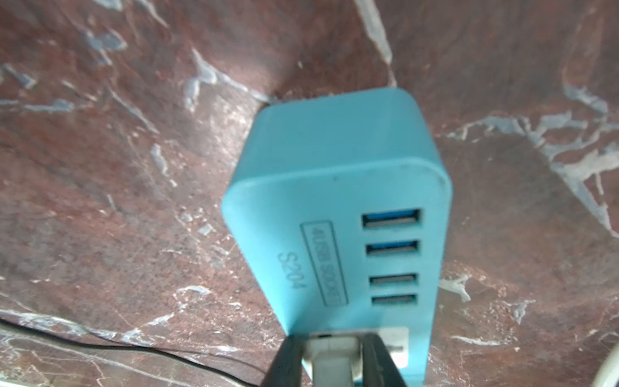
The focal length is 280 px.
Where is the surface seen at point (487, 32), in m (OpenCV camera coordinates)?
(0.042, -0.036, 0.062)

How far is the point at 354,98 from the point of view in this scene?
0.230 ft

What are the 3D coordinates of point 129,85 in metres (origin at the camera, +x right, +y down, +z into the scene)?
(-0.048, -0.027, 0.079)

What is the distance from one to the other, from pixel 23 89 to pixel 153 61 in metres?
0.039

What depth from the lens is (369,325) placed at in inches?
3.43

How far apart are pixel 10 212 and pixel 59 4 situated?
8.6 cm

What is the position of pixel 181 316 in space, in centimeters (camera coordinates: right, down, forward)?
(-6.9, 6.3, 15.9)

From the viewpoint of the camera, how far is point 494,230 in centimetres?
10.2

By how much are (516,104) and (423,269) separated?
0.050 metres

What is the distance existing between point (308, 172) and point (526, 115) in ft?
0.217

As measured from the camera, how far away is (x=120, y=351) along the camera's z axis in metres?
0.193

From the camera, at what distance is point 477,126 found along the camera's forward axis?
0.252 ft

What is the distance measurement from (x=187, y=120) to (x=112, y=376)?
0.231 m

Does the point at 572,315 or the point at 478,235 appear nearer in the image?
the point at 478,235

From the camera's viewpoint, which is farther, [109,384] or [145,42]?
[109,384]

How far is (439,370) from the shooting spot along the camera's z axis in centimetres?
18.9

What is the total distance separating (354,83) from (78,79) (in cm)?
7.4

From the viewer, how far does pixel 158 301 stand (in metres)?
0.150

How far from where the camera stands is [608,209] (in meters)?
0.092

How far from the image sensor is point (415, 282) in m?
0.073

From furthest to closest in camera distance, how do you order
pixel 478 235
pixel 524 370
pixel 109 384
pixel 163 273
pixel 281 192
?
pixel 109 384 → pixel 524 370 → pixel 163 273 → pixel 478 235 → pixel 281 192

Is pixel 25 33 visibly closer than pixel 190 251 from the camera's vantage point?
Yes

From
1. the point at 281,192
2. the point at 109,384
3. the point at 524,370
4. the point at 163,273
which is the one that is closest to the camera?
the point at 281,192
